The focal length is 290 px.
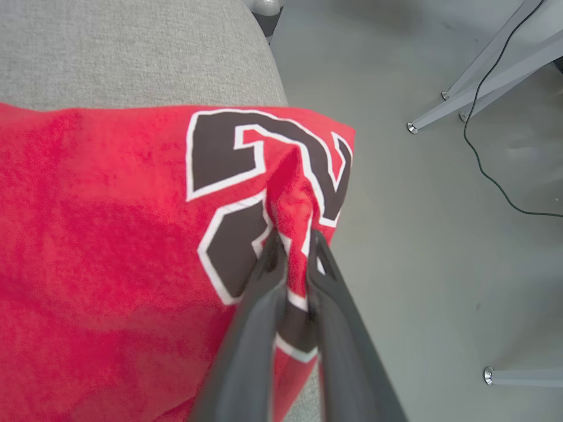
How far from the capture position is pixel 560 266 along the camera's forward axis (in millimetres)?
872

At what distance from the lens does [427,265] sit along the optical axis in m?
0.745

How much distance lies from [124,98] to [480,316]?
0.906 meters

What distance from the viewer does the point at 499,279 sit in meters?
0.794

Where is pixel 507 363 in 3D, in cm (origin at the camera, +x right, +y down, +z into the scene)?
(58.1, 39.2, 71.2)

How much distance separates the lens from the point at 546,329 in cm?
78.1

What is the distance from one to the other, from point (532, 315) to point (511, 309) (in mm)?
81

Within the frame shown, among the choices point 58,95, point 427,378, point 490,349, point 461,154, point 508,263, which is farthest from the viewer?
point 461,154

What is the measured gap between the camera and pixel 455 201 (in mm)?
840

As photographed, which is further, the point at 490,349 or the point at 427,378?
the point at 490,349

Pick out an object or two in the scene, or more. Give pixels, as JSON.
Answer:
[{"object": "shirt", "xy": [58, 235]}]

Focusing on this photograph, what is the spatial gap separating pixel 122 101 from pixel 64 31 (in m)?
0.061

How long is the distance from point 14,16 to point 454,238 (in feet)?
3.038

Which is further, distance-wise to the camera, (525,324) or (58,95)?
(525,324)

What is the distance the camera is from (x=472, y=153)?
91.8 centimetres

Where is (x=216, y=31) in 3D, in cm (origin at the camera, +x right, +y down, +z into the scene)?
(-5.4, -14.7, 23.4)

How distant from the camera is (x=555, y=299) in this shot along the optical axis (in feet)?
2.707

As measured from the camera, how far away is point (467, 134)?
930 mm
